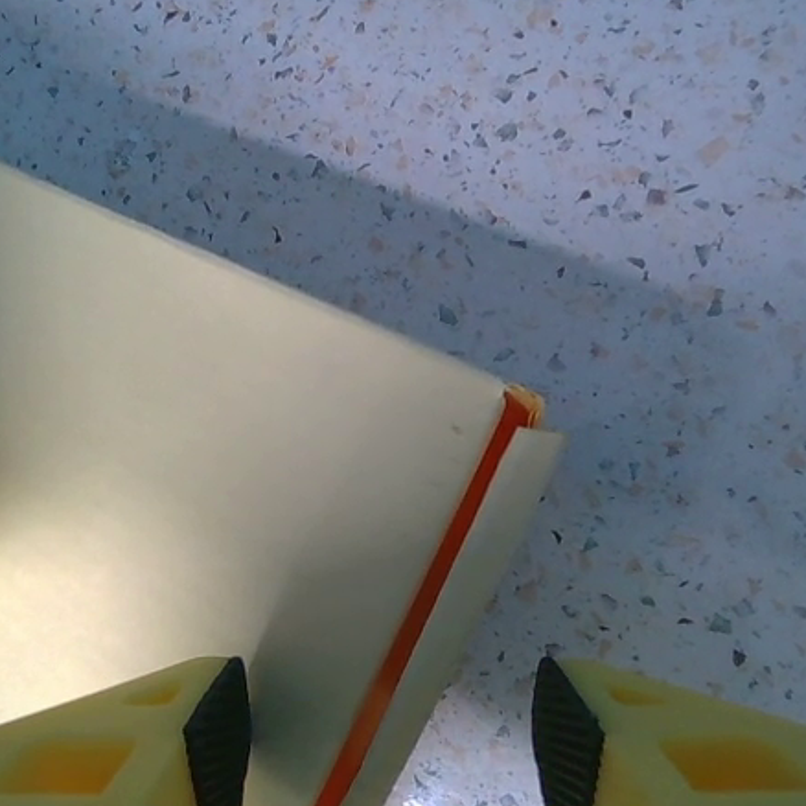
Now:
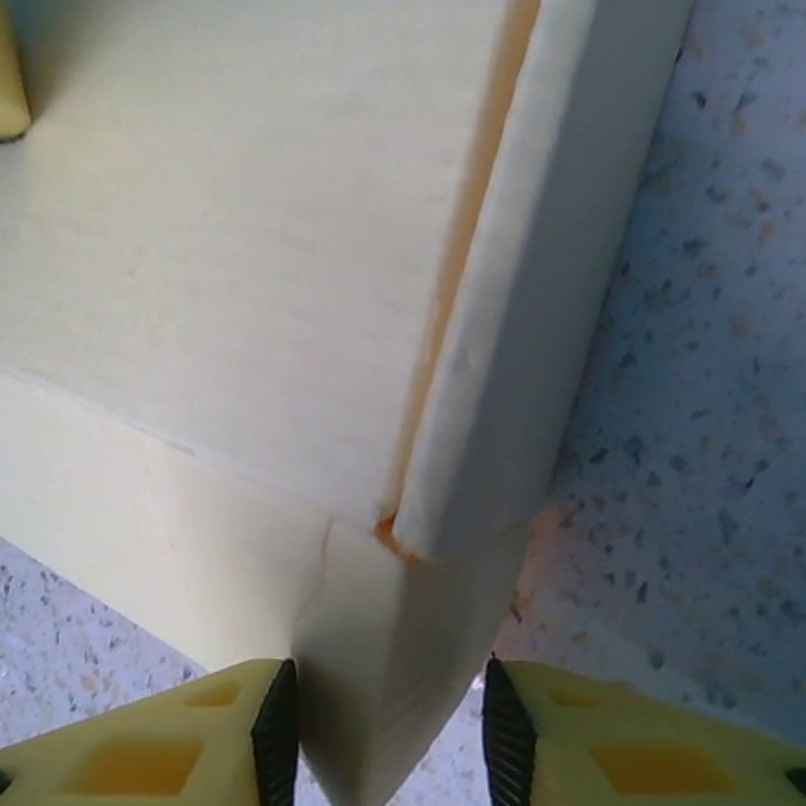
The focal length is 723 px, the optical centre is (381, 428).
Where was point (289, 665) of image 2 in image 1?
on the gripper
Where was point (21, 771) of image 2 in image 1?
on the gripper
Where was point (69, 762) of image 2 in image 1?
on the gripper
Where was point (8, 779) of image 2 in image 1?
on the gripper
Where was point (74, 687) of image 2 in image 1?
out of view
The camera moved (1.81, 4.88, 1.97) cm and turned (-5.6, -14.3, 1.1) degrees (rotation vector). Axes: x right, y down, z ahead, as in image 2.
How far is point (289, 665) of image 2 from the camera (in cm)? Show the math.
In image 1: it moves with the camera, so can't triangulate
Depth by eye ~ 8.6 cm
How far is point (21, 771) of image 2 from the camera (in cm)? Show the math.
In image 1: it moves with the camera, so can't triangulate
Depth by eye ~ 6.2 cm
